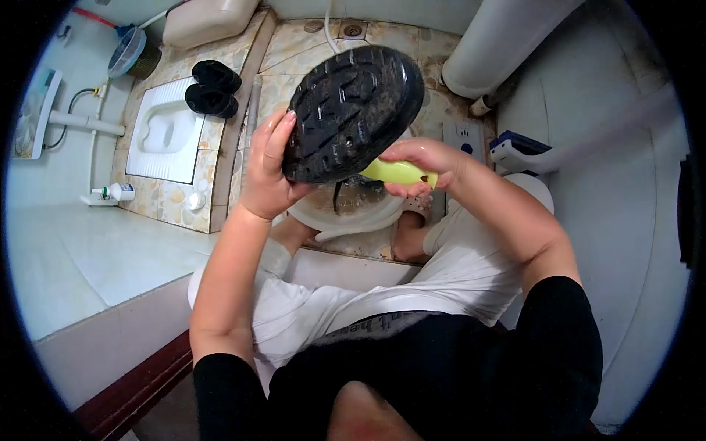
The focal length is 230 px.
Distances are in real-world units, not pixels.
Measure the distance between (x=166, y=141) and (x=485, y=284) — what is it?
1253 millimetres

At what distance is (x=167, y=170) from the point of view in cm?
60.9

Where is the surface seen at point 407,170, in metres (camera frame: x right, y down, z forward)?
(0.070, -0.051, 0.271)

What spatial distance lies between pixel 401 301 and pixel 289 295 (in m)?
0.188

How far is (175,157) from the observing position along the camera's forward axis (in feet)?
1.993

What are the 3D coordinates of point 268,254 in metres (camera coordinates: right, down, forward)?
(-0.152, 0.078, 0.389)

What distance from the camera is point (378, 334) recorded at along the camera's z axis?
0.223 meters

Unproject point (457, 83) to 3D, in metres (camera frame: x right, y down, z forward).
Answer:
(0.323, -0.390, 0.550)

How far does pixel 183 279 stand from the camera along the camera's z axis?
28.7cm

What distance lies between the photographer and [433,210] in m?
0.623

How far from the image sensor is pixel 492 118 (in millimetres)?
592

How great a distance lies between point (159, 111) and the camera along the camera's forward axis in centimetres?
75.8

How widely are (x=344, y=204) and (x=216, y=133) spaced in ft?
1.524

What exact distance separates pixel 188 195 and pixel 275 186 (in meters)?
0.592

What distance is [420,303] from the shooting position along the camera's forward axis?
0.316 metres

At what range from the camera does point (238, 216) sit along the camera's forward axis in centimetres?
25.2

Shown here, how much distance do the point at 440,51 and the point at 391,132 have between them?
76.2cm
